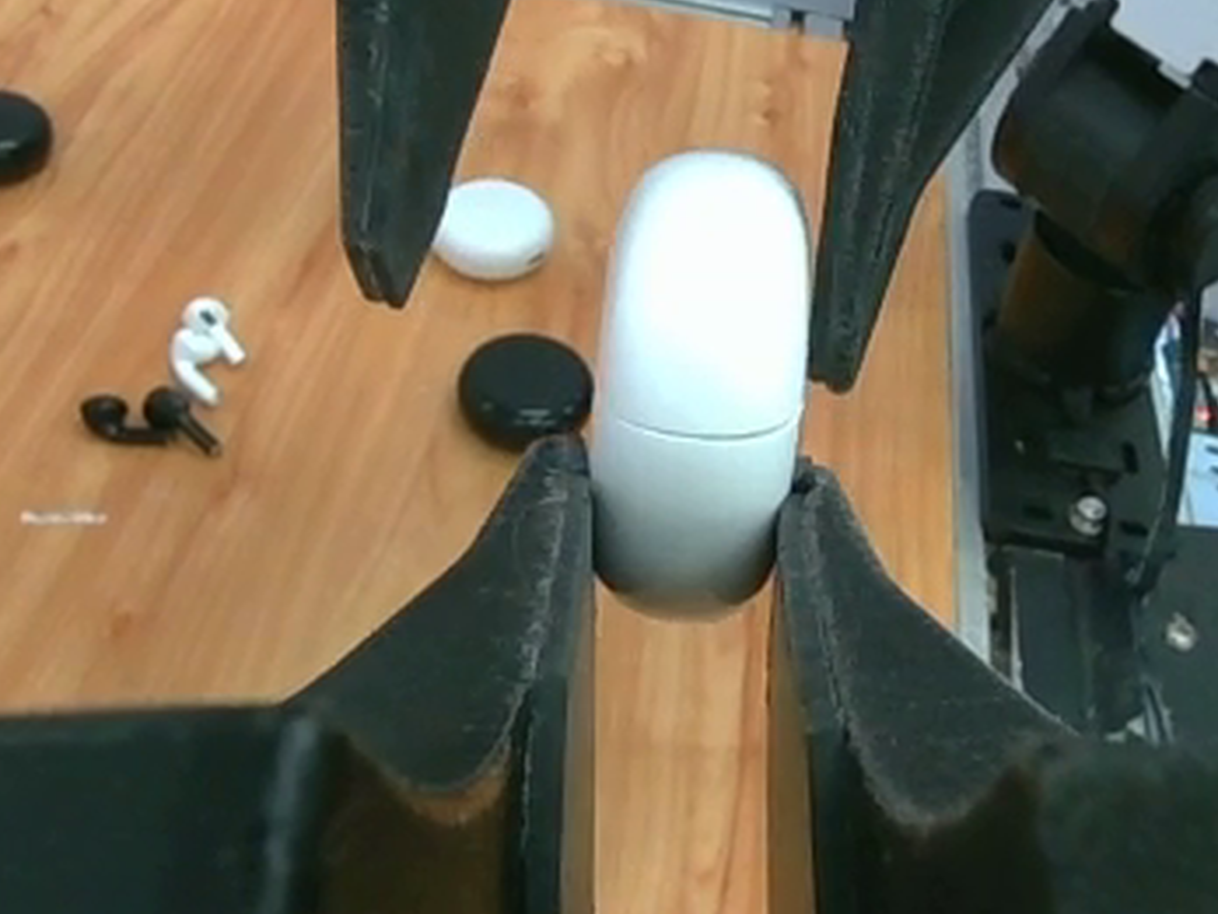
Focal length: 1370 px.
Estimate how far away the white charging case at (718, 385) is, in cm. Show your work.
Real span ≈ 2.0 cm
Endpoints: (595, 375), (804, 392)
Span in pixels = √((804 - 595)² + (392 - 375)²) = 210 px
Depth = focal length × real span / span in pixels = 1370 × 2.0 / 210 = 13.0 cm
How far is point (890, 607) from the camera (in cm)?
9.7
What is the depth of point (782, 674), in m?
0.086
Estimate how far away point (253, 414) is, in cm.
48.1
